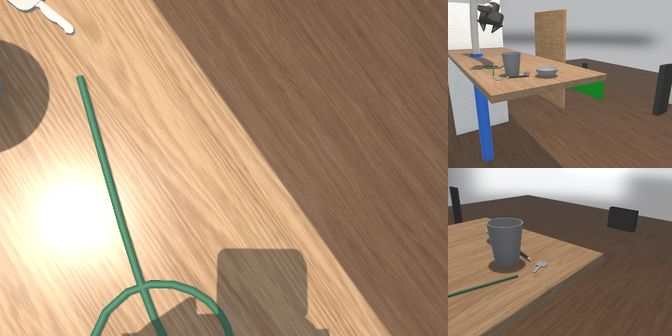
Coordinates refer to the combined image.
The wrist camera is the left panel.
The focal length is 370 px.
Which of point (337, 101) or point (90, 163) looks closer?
point (90, 163)

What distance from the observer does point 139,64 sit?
0.936 ft

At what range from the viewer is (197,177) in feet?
0.906

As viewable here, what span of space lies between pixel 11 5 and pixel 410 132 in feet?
4.386

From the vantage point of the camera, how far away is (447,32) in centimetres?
145.0

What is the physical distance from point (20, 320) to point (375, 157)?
4.082 feet

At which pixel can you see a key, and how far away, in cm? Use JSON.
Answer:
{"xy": [32, 1], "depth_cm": 27.7}

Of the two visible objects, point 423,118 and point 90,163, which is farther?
point 423,118

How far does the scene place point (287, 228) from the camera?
0.921 ft

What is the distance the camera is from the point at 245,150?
0.287 m

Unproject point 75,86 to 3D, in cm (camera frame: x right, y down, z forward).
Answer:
(-10.9, -6.0, 27.3)

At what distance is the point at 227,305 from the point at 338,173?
1.064 metres

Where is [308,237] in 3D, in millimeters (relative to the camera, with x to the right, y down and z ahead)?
(63, 52, 282)

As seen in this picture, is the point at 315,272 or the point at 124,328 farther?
the point at 315,272

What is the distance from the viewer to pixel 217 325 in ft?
0.849

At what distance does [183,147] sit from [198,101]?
3.9cm

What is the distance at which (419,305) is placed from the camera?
1213mm

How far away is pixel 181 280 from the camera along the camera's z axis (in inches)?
10.24
